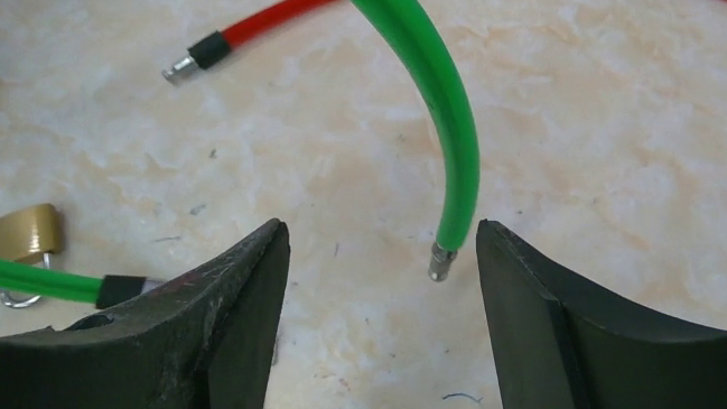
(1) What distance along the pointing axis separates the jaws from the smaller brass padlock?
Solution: 0.070 meters
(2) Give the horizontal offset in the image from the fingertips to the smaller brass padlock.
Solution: 0.215 meters to the left
